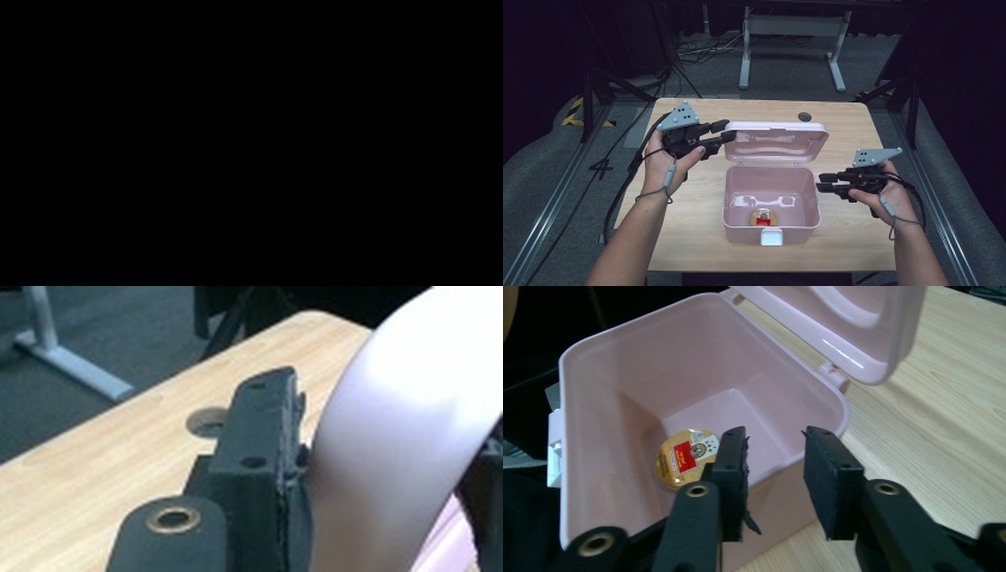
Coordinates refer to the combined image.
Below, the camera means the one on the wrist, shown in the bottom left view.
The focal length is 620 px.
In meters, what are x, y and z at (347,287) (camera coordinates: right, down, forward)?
(0.224, -0.327, 1.420)

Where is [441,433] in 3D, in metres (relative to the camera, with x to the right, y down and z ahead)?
(0.027, 0.001, 0.086)

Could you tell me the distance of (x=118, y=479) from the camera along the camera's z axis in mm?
507

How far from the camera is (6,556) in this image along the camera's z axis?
1.462 feet

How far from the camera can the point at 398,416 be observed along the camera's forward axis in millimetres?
91

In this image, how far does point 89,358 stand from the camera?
196.9 cm

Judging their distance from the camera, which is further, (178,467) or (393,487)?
(178,467)

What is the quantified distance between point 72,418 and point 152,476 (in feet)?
4.155

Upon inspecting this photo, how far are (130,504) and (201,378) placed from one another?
0.184m

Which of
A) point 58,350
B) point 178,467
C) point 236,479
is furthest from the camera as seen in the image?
point 58,350

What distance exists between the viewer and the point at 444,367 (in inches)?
3.56

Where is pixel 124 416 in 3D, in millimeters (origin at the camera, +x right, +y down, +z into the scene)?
(-111, -11, 578)

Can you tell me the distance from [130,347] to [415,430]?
1993 mm

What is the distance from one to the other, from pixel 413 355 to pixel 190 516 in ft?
0.140

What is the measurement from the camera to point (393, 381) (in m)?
0.093

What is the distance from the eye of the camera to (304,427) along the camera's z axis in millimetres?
556

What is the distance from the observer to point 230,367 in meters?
0.647

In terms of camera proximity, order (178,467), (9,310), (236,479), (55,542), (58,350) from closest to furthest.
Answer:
(236,479)
(55,542)
(178,467)
(58,350)
(9,310)

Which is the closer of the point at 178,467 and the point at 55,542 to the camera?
the point at 55,542

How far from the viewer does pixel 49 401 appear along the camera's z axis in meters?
1.782

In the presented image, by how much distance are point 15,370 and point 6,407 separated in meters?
0.201

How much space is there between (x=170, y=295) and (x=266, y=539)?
2.333 metres

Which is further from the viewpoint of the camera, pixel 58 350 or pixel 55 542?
pixel 58 350
